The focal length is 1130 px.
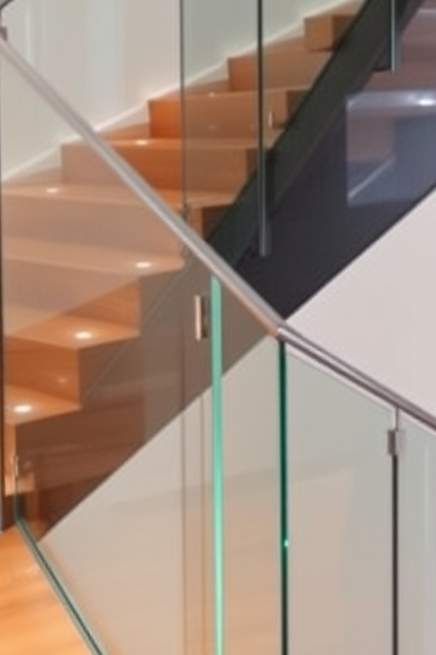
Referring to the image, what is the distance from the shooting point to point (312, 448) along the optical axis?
6.90ft

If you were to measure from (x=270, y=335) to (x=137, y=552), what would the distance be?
28.8 inches

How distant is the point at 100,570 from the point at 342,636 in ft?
1.82

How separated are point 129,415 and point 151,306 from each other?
26 centimetres

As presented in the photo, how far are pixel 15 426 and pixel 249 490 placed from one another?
1.10m

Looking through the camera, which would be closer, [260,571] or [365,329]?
[260,571]

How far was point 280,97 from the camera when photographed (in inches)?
132

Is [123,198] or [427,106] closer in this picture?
[123,198]

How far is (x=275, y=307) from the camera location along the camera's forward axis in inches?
131

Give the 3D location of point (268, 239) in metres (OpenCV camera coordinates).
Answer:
(0.15, -0.26, 3.33)

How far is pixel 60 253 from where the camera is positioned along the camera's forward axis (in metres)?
2.93

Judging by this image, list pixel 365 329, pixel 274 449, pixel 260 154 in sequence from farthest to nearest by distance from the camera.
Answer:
1. pixel 365 329
2. pixel 260 154
3. pixel 274 449

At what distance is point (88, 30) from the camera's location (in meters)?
3.91

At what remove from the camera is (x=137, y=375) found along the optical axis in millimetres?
2522

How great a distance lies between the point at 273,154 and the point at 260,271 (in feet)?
1.17

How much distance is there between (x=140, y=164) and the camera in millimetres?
3852

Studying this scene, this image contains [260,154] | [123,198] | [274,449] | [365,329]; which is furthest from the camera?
[365,329]

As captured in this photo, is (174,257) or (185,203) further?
(185,203)

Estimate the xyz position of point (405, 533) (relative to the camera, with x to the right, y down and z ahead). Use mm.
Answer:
(443, 485, 2707)

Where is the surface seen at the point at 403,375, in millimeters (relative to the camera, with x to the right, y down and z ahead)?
(766, 196, 4700)

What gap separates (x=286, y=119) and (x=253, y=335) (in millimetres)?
1536

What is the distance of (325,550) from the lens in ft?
7.39

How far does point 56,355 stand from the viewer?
2.87m
